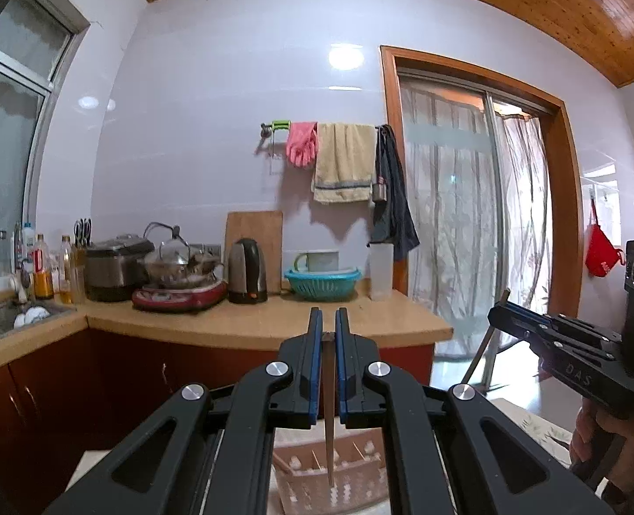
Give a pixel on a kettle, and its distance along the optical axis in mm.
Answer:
(247, 269), 908 mm

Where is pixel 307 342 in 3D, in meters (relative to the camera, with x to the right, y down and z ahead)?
(-0.003, 0.031, 0.095)

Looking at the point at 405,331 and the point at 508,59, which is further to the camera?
the point at 508,59

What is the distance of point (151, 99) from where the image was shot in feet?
3.71

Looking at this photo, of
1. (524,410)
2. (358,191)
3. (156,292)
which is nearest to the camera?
(524,410)

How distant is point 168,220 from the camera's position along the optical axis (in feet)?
3.85

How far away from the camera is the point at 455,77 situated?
4.053ft

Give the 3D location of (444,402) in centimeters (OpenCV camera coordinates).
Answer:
(3.8, 4.4, 6.7)

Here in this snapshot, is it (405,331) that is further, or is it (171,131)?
(171,131)

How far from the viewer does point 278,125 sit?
42.39 inches

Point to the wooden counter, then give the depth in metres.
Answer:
(259, 325), 0.704 metres

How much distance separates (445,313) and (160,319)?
55.75 inches

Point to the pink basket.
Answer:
(328, 492)

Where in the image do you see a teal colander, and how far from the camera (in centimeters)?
(323, 282), 92.9 centimeters

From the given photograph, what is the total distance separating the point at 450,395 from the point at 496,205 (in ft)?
5.62

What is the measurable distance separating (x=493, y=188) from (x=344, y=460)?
1656mm

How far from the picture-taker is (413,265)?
4.641 feet

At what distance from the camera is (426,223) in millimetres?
1405

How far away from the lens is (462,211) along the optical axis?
1.40 meters

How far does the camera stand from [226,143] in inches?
45.55

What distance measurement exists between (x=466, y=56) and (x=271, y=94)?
4.019 feet
